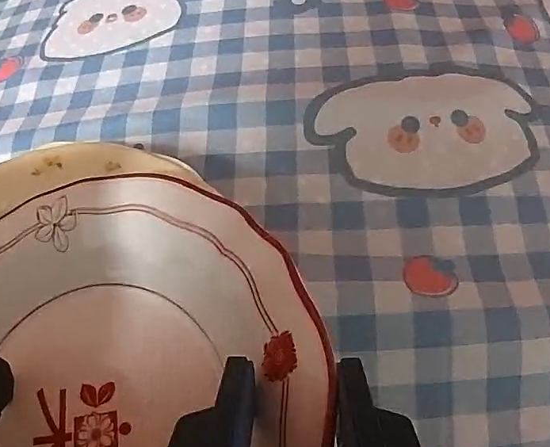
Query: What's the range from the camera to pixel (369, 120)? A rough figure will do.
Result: 23 centimeters
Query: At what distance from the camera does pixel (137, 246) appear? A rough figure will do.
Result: 16 centimeters
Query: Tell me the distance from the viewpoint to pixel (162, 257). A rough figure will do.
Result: 16 centimeters
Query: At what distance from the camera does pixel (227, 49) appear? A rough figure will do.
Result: 27 centimeters
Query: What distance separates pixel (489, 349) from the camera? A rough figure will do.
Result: 17 centimeters
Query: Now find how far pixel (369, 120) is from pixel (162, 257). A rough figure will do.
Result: 13 centimeters
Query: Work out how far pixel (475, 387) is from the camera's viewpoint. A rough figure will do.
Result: 17 centimeters
